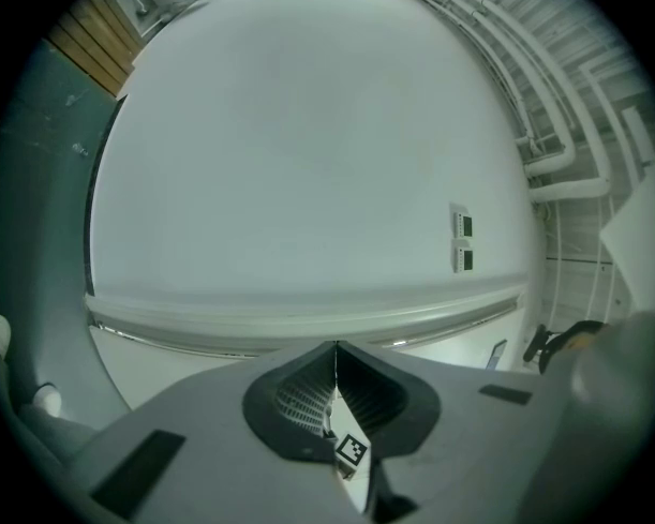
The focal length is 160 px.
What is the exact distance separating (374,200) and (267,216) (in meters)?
0.269

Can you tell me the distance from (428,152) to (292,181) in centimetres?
44.5

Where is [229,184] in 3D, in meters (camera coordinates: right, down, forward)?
(-0.238, -0.187, 0.340)

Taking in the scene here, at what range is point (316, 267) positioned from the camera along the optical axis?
0.379 m

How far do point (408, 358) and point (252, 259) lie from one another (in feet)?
1.184

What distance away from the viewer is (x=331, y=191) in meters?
0.376

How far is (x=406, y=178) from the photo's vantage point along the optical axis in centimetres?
40.3

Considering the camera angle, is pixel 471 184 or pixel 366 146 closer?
pixel 366 146

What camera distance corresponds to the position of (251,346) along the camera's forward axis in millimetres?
352

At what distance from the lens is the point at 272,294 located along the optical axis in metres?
0.366

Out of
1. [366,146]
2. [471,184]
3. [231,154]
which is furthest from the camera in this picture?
[471,184]

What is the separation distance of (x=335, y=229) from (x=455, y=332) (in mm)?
500

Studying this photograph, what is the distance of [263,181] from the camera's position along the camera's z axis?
351 millimetres

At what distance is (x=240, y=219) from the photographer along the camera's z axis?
348 millimetres

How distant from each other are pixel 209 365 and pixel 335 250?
42.7cm

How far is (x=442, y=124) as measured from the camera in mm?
416

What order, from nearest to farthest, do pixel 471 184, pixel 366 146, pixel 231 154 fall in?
1. pixel 231 154
2. pixel 366 146
3. pixel 471 184

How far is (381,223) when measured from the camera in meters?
0.398

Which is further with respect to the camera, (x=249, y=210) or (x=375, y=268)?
(x=375, y=268)

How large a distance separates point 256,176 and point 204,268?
256 millimetres

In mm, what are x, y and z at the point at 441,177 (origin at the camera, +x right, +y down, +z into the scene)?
(367, -277, 422)

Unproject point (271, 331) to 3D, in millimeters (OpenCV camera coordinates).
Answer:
(-132, 165, 356)

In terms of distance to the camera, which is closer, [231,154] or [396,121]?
[231,154]
